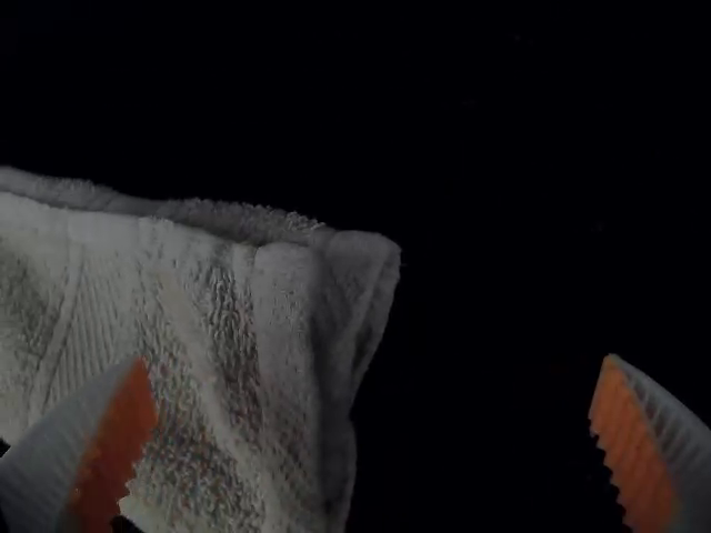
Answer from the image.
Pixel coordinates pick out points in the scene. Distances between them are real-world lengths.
how far away is point 247,349 from point 60,231
Roughly is fine.
=> approximately 73 millimetres
how far apart point 257,415 and point 349,315
Roughly is fine.
=> approximately 32 millimetres
Is point 80,333 set back farther from the camera than point 349,315? (Y/N)
=> Y
please estimate depth for point 200,354
Roughly is fine.
=> approximately 140 millimetres
From where this photo was taken, how far away is point 247,349? Roughly is fine.
=> approximately 136 millimetres
Can you tell how far point 166,449 is from the camera? Roughly is fine.
=> approximately 143 millimetres
What's the camera's distance to point 60,231? Roughly is fine.
=> approximately 159 millimetres
What's the distance to point 257,415 from the camera position? Roughly is fine.
=> approximately 136 millimetres
